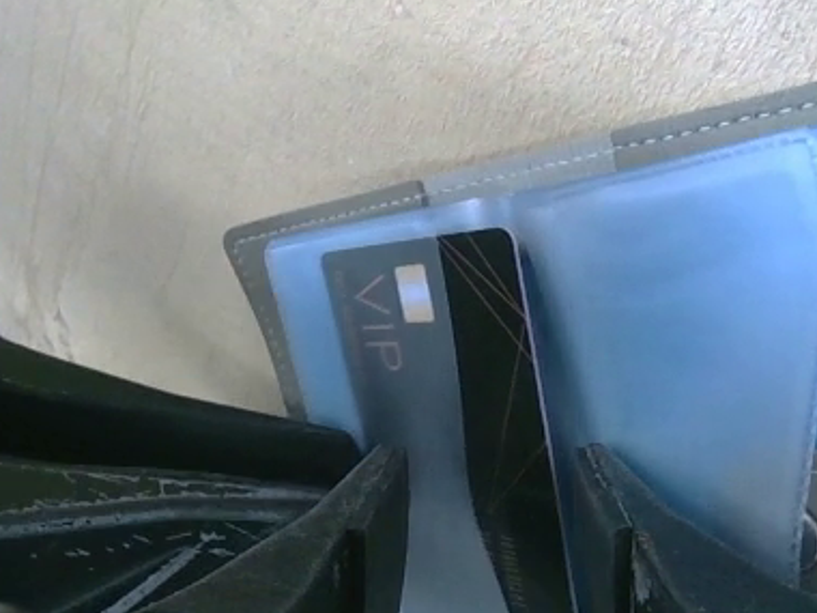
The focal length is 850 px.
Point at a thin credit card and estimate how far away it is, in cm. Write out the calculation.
Location: (428, 308)
Edge pixels: (416, 240), (478, 607)
Size in the image = √((478 - 416)² + (607 - 240)²) = 372 px
Physical size ≈ 7.7 cm
Distance = focal length · physical size / size in the image = 850 · 7.7 / 372 = 17.6 cm
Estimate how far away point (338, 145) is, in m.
0.181
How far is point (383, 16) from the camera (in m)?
0.165
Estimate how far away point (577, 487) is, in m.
0.137
